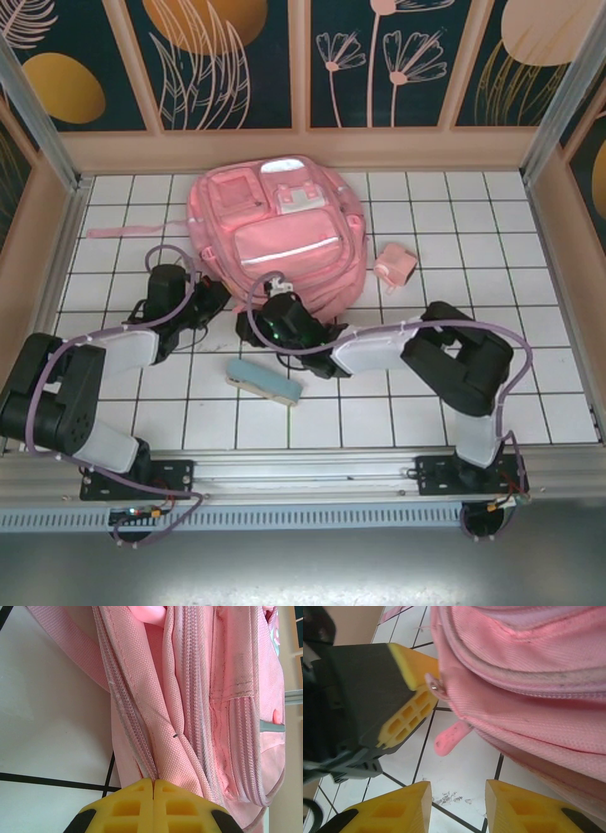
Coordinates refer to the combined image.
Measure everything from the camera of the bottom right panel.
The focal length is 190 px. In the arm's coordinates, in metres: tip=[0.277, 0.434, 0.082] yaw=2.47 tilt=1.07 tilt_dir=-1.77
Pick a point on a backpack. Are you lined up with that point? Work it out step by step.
Backpack: at (530, 677)
Spot straight below the gripper: (515, 795)
Gap right in the picture ≈ 0.048 m
Gap up in the picture ≈ 0.037 m
Picture right, in the arm's axes = (cos(yaw), sin(yaw)) = (cos(2.47), sin(2.47)) = (-0.783, 0.622)
Picture up, in the arm's axes = (-sin(yaw), cos(yaw)) = (-0.622, -0.783)
Move = gap right × picture right + gap up × picture up = 0.048 × (-0.783, 0.622) + 0.037 × (-0.622, -0.783) = (-0.061, 0.001) m
New position = tip + move = (0.277, 0.434) + (-0.061, 0.001) = (0.216, 0.435) m
Length of the move = √((-0.061)² + 0.001²) = 0.061 m
Lined up (within 0.02 m)? 0.061 ≥ 0.02, so no
